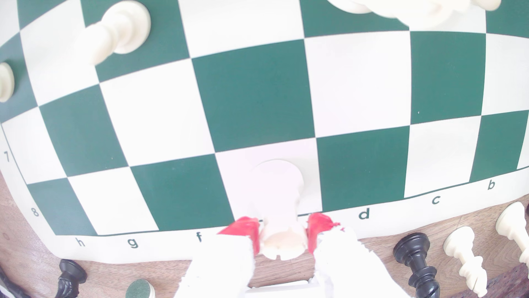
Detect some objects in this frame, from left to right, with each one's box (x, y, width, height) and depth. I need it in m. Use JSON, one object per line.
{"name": "green and white chessboard", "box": [0, 0, 529, 263], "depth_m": 0.120}
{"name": "black chess piece", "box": [55, 259, 32, 39], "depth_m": 0.159}
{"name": "white chess piece", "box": [75, 0, 76, 65], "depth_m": 0.084}
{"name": "white chess piece", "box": [250, 160, 57, 100], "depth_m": 0.125}
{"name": "black chess piece", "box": [393, 233, 47, 65], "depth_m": 0.151}
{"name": "white chess piece", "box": [443, 226, 44, 71], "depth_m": 0.154}
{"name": "white chess piece", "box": [496, 202, 33, 65], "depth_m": 0.149}

